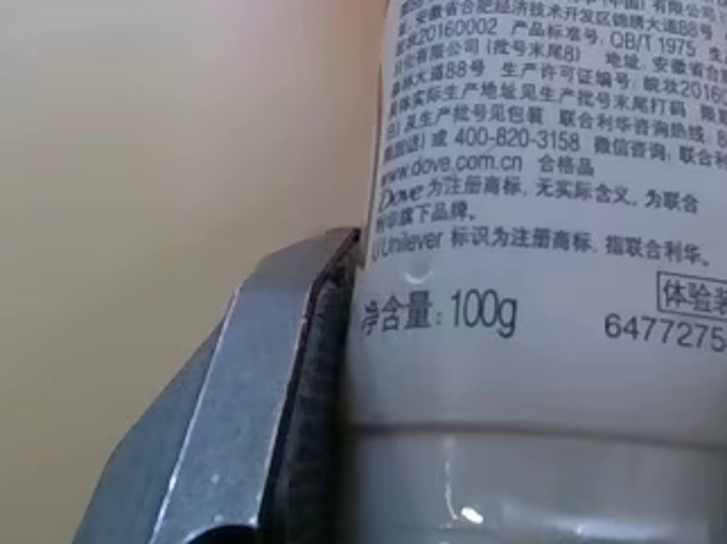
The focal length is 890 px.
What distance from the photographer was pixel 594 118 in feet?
0.241

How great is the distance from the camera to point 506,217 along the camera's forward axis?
7.2 cm

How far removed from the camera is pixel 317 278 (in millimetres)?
80

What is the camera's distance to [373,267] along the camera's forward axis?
78 mm

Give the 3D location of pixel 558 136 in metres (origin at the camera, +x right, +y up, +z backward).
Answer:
(0.016, 0.011, -0.073)

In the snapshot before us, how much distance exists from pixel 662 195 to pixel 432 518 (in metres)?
0.031

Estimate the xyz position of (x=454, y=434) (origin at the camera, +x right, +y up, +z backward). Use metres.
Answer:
(0.007, -0.012, -0.069)

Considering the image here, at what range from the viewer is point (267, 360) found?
70 millimetres

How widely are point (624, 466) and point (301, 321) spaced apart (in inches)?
1.09

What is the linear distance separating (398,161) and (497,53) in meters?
0.013

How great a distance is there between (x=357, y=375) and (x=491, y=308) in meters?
0.013

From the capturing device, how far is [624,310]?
0.069 m

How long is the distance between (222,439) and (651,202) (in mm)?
38

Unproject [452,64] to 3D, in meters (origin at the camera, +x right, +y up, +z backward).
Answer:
(0.008, 0.018, -0.078)

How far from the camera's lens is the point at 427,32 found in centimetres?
8.1

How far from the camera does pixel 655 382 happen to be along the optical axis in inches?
2.66

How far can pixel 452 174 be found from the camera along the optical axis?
0.245 feet
